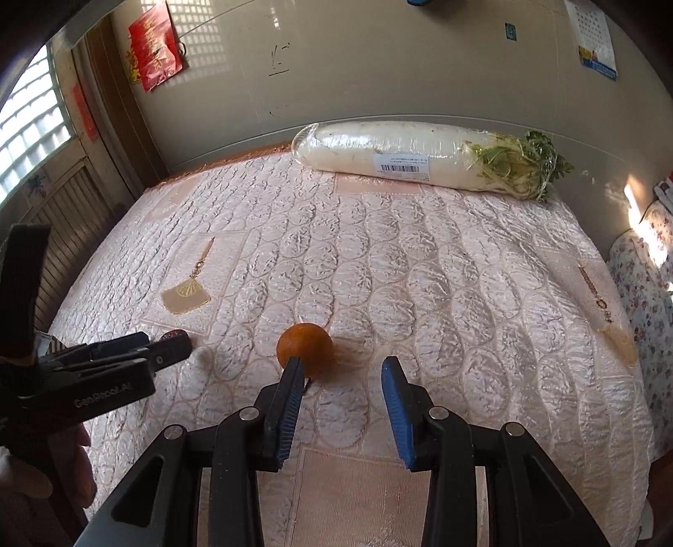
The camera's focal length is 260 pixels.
[request] farther from camera: the plastic-wrapped white radish at (421, 158) or the orange at (305, 343)?
[reply] plastic-wrapped white radish
[request] farther from camera: point (266, 364) or point (366, 142)?
[reply] point (366, 142)
[request] farther from camera: point (391, 128) or point (364, 362)?
[reply] point (391, 128)
[request] farther from camera: point (317, 446) or point (463, 330)?
[reply] point (463, 330)
[request] farther from camera: point (493, 247) or the date at (175, 335)?
[reply] point (493, 247)
[request] Between point (391, 128) and the date at (175, 335), what's the distance (inches)? Number only.
[reply] 10.9
